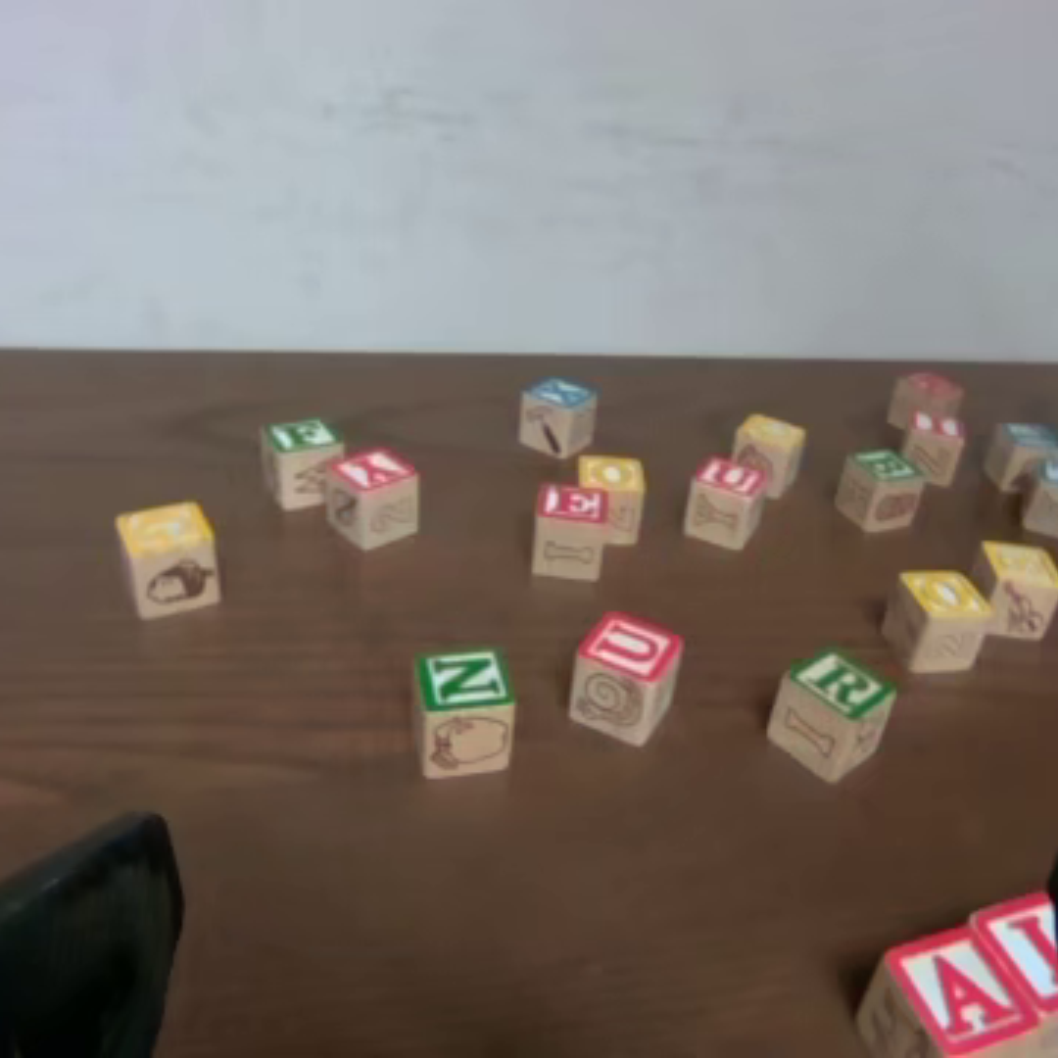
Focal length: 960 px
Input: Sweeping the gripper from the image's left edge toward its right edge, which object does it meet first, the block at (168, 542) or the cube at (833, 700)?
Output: the block
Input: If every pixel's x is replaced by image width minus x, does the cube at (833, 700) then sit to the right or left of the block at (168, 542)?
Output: left
